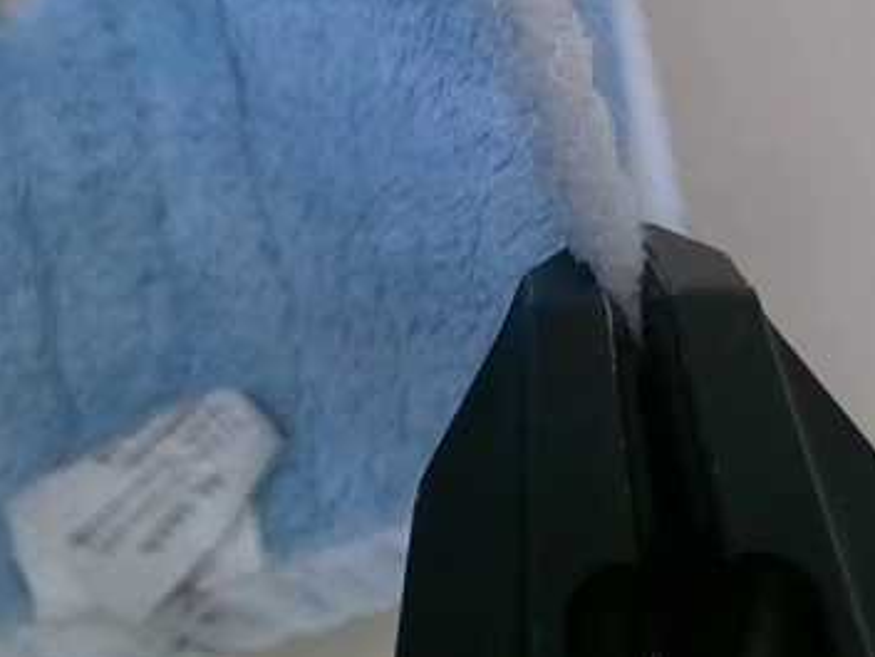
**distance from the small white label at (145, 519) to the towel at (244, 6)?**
6.3 cm

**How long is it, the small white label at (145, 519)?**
2.8 cm

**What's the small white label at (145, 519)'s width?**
1.8 cm

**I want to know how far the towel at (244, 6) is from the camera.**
12.4 cm

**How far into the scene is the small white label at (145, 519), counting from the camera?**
11.0 cm

